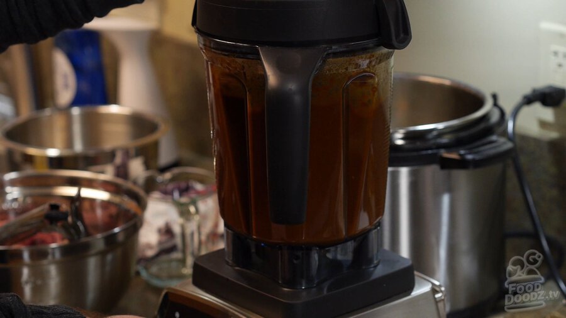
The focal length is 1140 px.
Camera distance of the blender jar? I need it in cm. Leave out the unit.
Answer:
95
Camera distance of the surface at 357,259? I need it in cm. Leave out the unit.
Answer:
102
Camera distance of the blue container? I need it in cm. Leave out the unit.
Answer:
184
Camera distance of the surface at 231,136? I need it in cm. Leave out the unit.
Answer:
98
Camera distance of the surface at 460,61? I need it in cm. Leave out the unit.
Answer:
135
Camera distance of the surface at 231,198? I need it in cm. Leave out the unit.
Answer:
101
Give an estimate of the distance between the blue container @ 78,69 and the blender jar @ 329,142. I need it in cm. Leave out the unit.
Answer:
97
